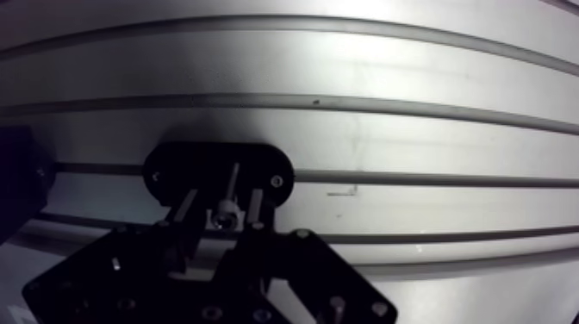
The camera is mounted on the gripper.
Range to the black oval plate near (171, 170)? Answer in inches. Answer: The depth is 8.4 inches.
